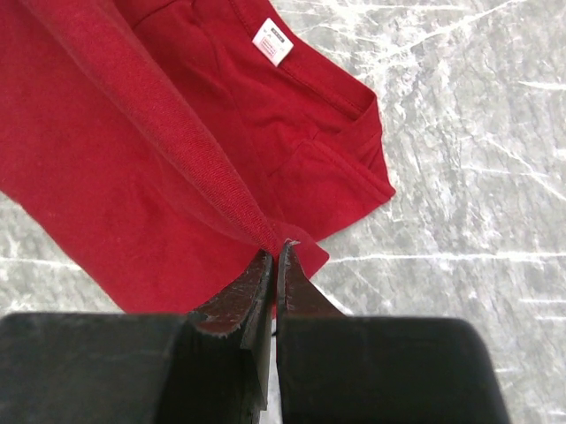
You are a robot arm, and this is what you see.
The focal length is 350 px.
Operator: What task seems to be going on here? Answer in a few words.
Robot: Handling or folding a garment
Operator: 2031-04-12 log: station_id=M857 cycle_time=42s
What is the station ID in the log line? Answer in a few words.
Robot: M857
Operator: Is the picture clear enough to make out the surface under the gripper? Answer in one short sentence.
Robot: Yes, the mottled grey surface is lit well enough to see its pale streaks, though the image is a little soft.
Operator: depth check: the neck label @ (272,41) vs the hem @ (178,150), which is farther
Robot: I think the neck label.
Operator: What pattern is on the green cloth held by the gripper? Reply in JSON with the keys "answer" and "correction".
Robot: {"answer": null, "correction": "The cloth is red, not green, and it looks plain."}
